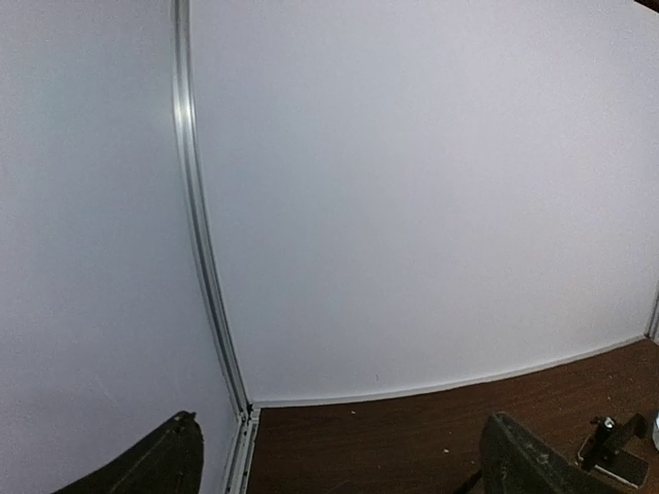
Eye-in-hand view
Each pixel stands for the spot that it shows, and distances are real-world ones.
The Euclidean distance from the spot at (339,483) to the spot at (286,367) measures 0.279 metres.
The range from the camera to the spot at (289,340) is 0.690 metres.
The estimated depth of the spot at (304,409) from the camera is 0.689 metres.
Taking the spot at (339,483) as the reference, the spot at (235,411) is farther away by 0.171 metres.
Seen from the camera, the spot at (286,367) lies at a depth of 0.711 metres.
